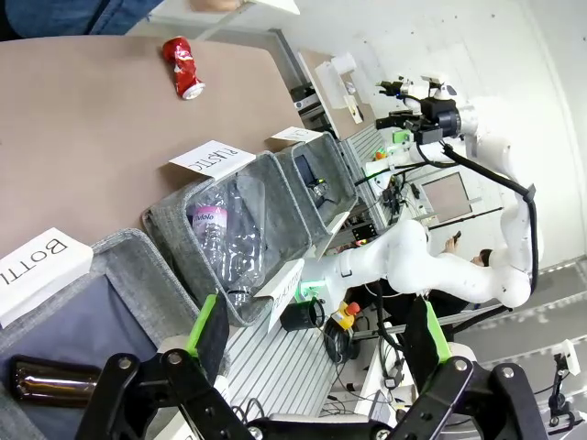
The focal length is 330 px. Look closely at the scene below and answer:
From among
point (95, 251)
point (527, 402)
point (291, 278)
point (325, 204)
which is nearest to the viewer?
point (527, 402)

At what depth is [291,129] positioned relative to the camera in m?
0.854

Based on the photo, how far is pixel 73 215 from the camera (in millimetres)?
366

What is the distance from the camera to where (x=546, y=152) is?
93.71 inches

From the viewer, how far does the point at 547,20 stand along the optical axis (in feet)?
5.968

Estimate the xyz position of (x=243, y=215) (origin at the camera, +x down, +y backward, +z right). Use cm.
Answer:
(-4.1, -64.7, -11.2)

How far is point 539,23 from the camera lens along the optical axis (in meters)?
1.867

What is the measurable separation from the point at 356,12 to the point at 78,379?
10.174ft

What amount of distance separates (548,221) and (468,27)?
1984 millimetres

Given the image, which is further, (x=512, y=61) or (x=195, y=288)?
(x=512, y=61)

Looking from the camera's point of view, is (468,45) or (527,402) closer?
(527,402)

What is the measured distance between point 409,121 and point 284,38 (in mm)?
2660

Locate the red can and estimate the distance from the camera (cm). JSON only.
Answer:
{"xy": [184, 67], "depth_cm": 51.5}

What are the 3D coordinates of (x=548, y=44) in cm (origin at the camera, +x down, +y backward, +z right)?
(-166.4, -192.4, 214.3)

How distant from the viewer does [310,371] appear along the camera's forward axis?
973 millimetres

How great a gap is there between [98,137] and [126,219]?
12.9 cm

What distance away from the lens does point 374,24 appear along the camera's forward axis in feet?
7.975

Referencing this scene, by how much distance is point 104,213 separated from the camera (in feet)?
1.332
